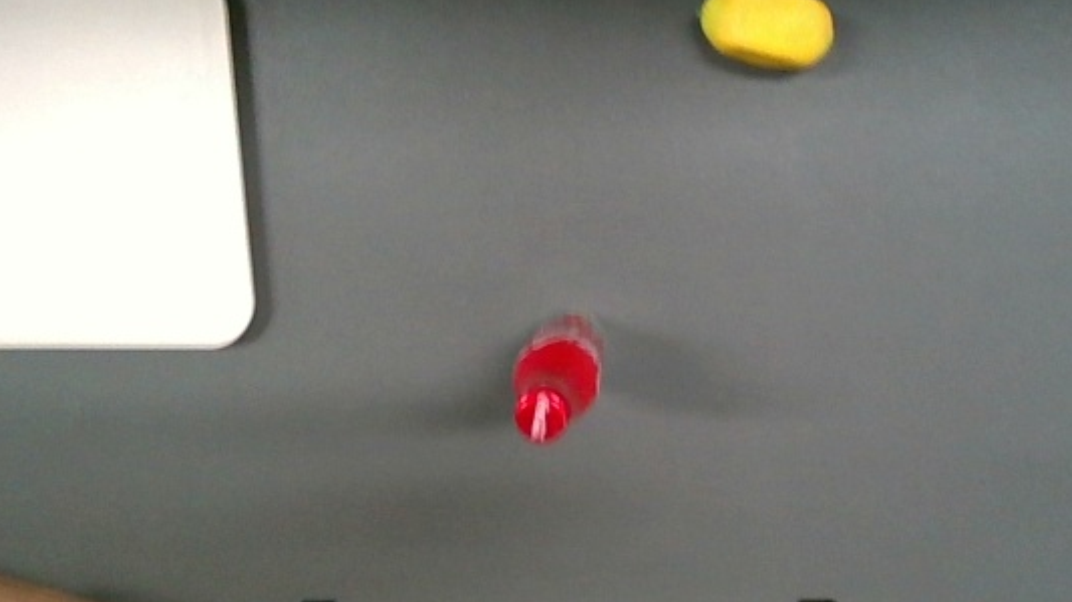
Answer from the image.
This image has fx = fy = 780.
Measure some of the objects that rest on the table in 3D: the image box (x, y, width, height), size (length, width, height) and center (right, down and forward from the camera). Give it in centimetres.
red bottle: [513, 314, 90, 131]; [4.4, 3.6, 18.7]; [1.7, 3.8, 47.4] cm

